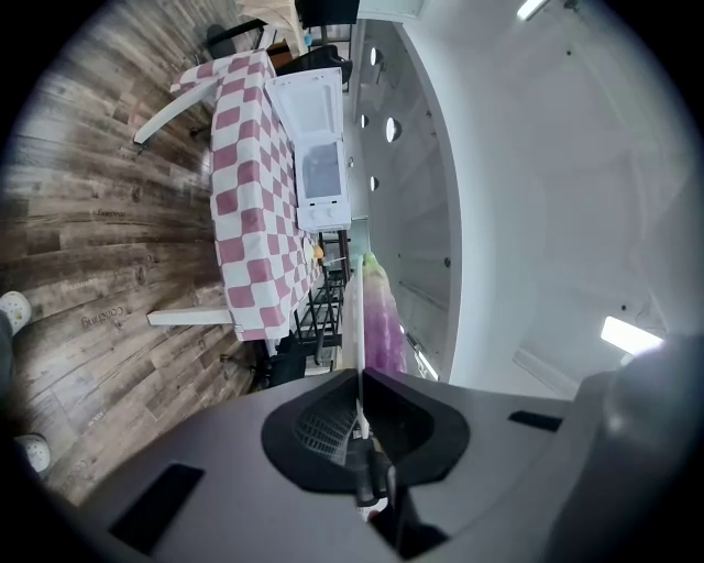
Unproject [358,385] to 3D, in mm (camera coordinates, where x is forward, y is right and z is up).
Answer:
(101, 3, -67)

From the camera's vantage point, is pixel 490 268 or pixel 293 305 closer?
pixel 293 305

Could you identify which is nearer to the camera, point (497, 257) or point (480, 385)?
point (497, 257)

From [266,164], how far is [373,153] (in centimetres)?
581.1

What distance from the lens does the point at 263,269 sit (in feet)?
1.370

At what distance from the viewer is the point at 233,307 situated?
435mm

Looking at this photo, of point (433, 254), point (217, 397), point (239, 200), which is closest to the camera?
point (239, 200)

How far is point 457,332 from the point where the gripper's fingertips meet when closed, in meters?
2.060

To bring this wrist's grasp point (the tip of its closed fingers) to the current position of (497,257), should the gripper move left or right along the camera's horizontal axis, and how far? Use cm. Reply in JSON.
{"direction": "right", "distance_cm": 164.7}

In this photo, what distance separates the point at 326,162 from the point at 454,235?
4.924 feet

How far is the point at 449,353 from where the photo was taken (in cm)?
186.5

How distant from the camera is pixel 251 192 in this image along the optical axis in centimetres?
36.3

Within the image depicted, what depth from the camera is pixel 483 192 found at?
139.4 cm

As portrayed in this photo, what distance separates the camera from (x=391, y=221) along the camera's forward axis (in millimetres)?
5442

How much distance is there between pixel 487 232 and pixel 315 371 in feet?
7.661

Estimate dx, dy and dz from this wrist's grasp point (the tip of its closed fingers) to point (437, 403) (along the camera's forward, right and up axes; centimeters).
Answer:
(-5.1, 2.9, 0.2)

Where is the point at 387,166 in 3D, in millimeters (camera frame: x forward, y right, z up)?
(4735, 1117, 3895)

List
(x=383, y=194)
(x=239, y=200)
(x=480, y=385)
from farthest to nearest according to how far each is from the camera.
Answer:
1. (x=383, y=194)
2. (x=480, y=385)
3. (x=239, y=200)

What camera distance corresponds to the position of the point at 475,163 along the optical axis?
4.338 feet

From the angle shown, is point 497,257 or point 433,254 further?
point 433,254

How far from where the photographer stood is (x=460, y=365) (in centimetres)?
182.7

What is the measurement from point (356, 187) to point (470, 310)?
528.3cm

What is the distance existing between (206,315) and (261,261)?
328 mm

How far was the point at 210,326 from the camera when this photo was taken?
915 mm

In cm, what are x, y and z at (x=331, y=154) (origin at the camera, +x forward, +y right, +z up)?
(68.0, -10.7, 63.2)

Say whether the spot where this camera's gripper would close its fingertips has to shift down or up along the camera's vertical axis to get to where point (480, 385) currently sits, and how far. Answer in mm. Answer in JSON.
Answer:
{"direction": "down", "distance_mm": 1498}

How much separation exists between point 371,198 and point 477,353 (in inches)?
209.70
